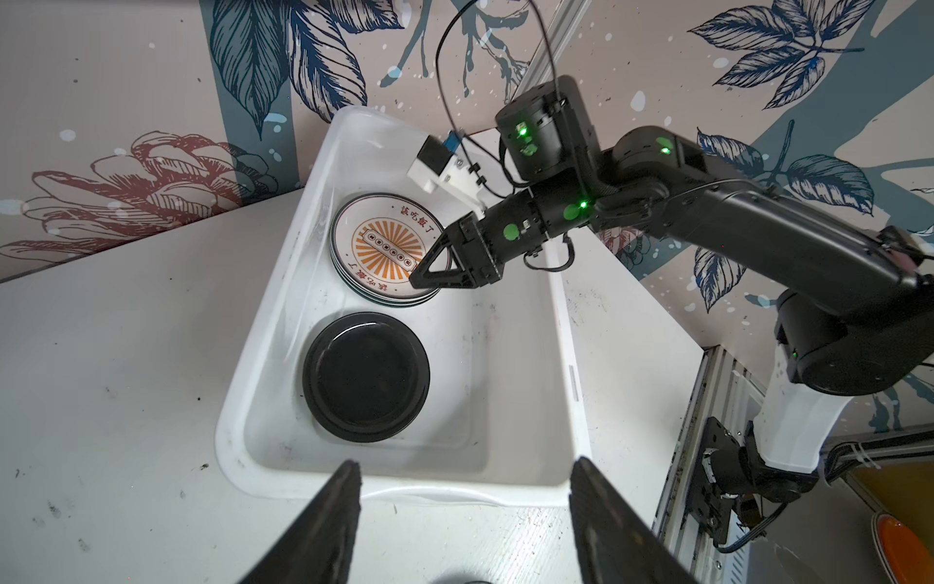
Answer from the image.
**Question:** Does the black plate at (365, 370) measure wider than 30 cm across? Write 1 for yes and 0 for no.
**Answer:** 0

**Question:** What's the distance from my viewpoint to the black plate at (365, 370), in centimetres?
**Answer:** around 41.2 cm

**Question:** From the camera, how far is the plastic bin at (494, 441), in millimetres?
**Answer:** around 436 mm

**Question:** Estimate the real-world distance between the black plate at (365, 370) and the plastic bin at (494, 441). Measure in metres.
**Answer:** around 0.191 m

